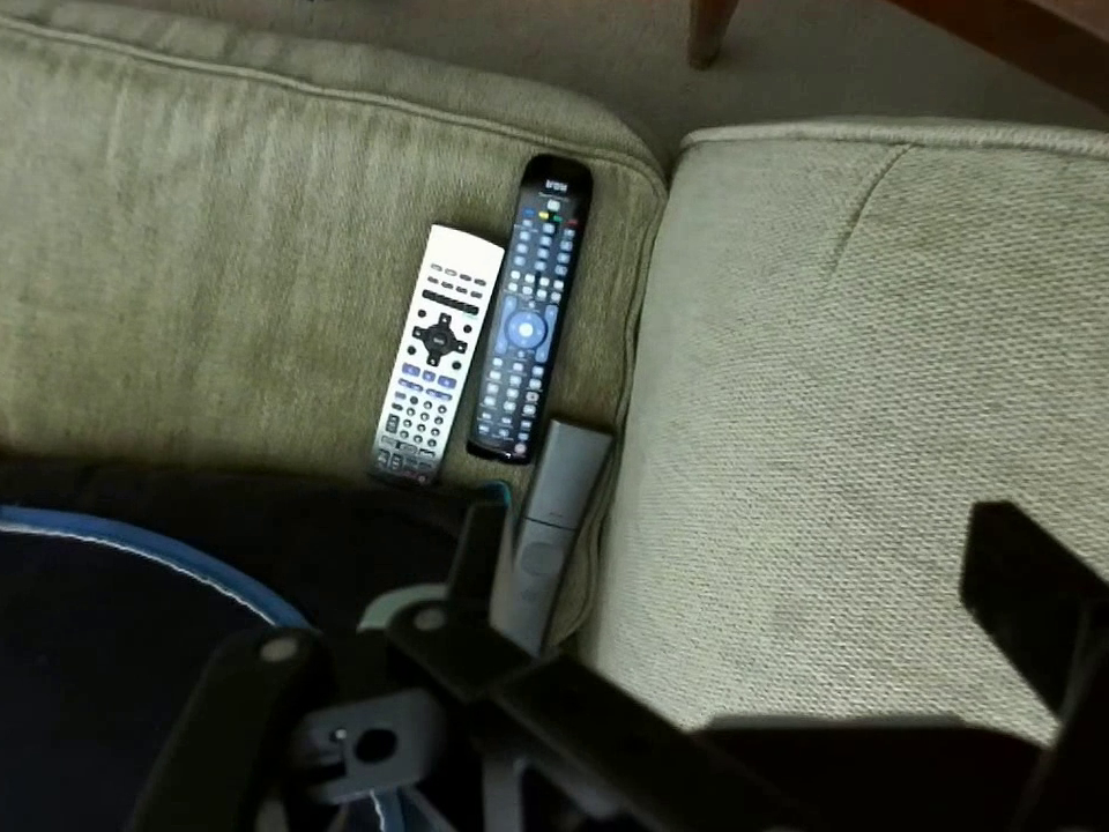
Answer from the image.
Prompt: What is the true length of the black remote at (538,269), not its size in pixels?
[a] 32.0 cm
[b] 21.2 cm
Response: b

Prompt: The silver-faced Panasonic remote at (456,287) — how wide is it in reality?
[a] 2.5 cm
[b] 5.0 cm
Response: b

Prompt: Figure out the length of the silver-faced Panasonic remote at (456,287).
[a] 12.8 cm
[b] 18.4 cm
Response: b

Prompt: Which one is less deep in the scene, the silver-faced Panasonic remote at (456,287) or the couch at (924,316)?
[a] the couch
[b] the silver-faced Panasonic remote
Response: a

